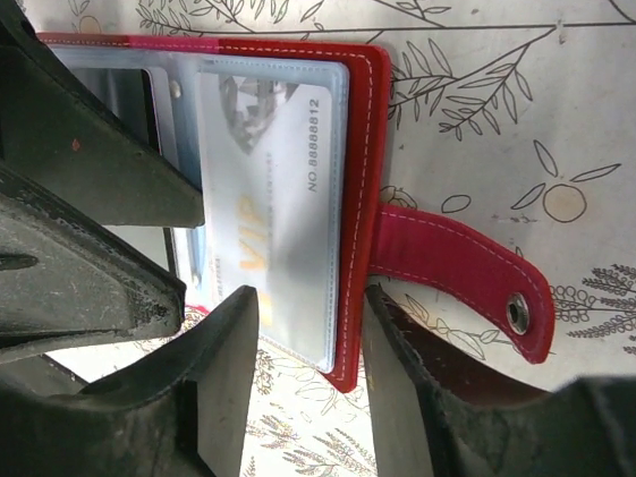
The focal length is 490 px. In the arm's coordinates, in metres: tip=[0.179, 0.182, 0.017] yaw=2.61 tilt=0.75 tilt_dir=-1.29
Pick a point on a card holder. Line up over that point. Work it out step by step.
Card holder: at (404, 244)
Spot straight below the gripper: (310, 293)
Offset right in the image ≈ 0.025 m
Offset up in the image ≈ 0.018 m
Image right, in the arm's axes = (cos(yaw), sin(yaw)) = (cos(2.61), sin(2.61)) = (-0.862, 0.507)
Image up, in the arm's axes = (-sin(yaw), cos(yaw)) = (-0.507, -0.862)
Move = offset right · image right + offset up · image up = 0.025 · (-0.862, 0.507) + 0.018 · (-0.507, -0.862) = (-0.031, -0.003) m
Target = tip + move = (0.179, 0.182) + (-0.031, -0.003) = (0.148, 0.179) m
Distance to move = √((-0.031)² + (-0.003)²) = 0.031 m
Lined up to begin with (within 0.02 m)? 0.031 ≥ 0.02, so no
